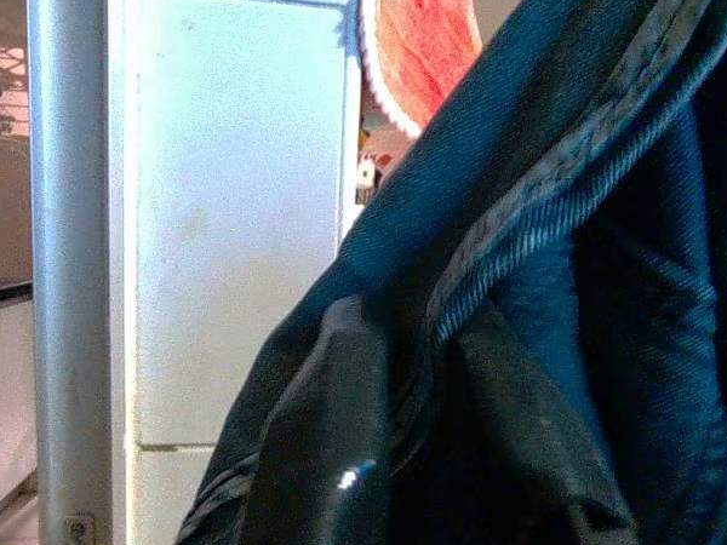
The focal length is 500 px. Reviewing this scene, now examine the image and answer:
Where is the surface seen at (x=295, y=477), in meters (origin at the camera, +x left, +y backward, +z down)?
(0.008, -0.056, 0.023)

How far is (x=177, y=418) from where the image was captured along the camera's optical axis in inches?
13.36

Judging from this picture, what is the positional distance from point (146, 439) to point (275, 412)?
0.319 meters

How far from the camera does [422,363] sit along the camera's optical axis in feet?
0.263

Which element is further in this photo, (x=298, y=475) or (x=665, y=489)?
(x=665, y=489)

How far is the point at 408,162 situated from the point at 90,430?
1.053 feet

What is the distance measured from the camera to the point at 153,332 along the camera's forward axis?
1.066ft

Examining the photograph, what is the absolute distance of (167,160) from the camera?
0.310 metres

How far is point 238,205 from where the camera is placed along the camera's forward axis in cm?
32.4

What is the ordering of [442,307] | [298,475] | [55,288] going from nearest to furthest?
[298,475], [442,307], [55,288]

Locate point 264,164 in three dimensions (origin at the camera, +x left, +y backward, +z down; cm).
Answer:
(6.5, -32.4, -7.1)

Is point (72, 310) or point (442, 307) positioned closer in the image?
point (442, 307)

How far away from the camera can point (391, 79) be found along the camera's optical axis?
0.353 meters

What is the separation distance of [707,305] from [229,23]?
31.1 centimetres

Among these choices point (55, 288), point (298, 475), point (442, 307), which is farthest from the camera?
point (55, 288)

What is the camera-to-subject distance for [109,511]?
1.105ft

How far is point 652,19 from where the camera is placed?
74 millimetres

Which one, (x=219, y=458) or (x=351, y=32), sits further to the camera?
(x=351, y=32)

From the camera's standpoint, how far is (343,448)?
57 millimetres

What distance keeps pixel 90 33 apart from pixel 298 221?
0.164 metres

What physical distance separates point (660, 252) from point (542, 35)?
4.3cm

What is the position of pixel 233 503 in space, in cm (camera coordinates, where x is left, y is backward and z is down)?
(2.1, -7.9, 3.7)

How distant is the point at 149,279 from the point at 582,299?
0.287 meters
